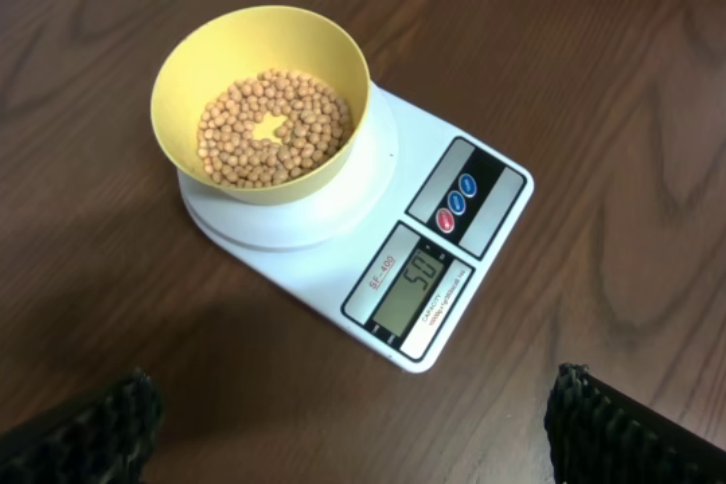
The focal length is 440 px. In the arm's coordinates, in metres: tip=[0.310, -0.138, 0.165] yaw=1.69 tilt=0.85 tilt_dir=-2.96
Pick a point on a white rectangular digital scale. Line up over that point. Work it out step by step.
White rectangular digital scale: pixel (378, 249)
Where the gripper would land: (372, 411)
Gap right in the image ≈ 0.004 m
Gap up in the image ≈ 0.091 m
Image right, in the arm's axes = (cos(yaw), sin(yaw)) = (cos(1.69), sin(1.69)) = (-0.119, 0.993)
Image up, in the arm's axes = (-sin(yaw), cos(yaw)) = (-0.993, -0.119)
Move = gap right * image right + gap up * image up = 0.004 * (-0.119, 0.993) + 0.091 * (-0.993, -0.119) = (-0.091, -0.007) m
Goal = tip + move = (0.310, -0.138) + (-0.091, -0.007) = (0.219, -0.145) m
Distance to move = sqrt((-0.091)^2 + (-0.007)^2) = 0.091 m
Lined up before moving (within 0.02 m)? 0.091 >= 0.02, so no
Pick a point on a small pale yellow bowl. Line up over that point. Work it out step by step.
Small pale yellow bowl: pixel (260, 39)
Where the gripper would land: (372, 411)
Gap right in the image ≈ -0.067 m
Gap up in the image ≈ 0.208 m
Image right, in the arm's axes = (cos(yaw), sin(yaw)) = (cos(1.69), sin(1.69)) = (-0.119, 0.993)
Image up, in the arm's axes = (-sin(yaw), cos(yaw)) = (-0.993, -0.119)
Move = gap right * image right + gap up * image up = -0.067 * (-0.119, 0.993) + 0.208 * (-0.993, -0.119) = (-0.199, -0.091) m
Goal = tip + move = (0.310, -0.138) + (-0.199, -0.091) = (0.111, -0.229) m
Distance to move = sqrt((-0.199)^2 + (-0.091)^2) = 0.219 m
Lined up before moving (within 0.02 m)? 0.219 >= 0.02, so no
